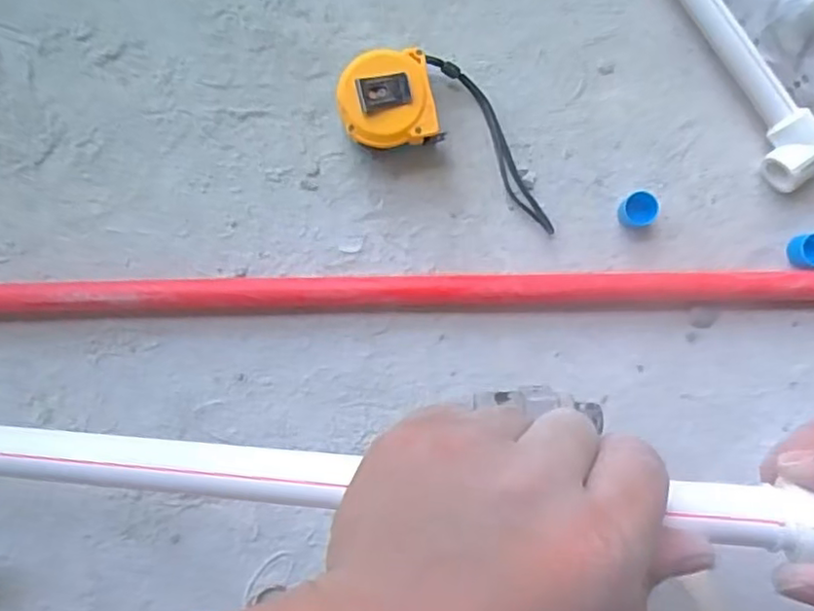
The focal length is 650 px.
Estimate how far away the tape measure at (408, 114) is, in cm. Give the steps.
Endpoints: (339, 115), (545, 213)
True size: about 15.5 cm
Apparent size = sqrt((545 - 339)^2 + (213 - 115)^2) = 228 px
Depth = focal length * true size / apparent size = 650 * 15.5 / 228 = 44.2 cm
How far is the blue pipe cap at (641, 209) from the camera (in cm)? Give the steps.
Endpoints: (617, 209), (659, 209)
True size: about 2.9 cm
Apparent size = 659 - 617 = 42 px
Depth = focal length * true size / apparent size = 650 * 2.9 / 42 = 44.9 cm
